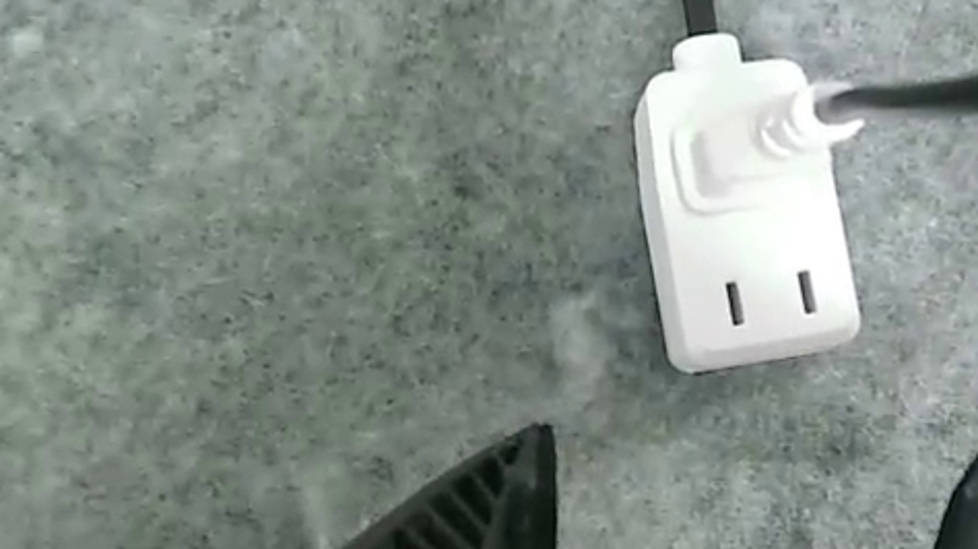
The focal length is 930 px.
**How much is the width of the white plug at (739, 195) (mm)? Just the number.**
31

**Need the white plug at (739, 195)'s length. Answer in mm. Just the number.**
49

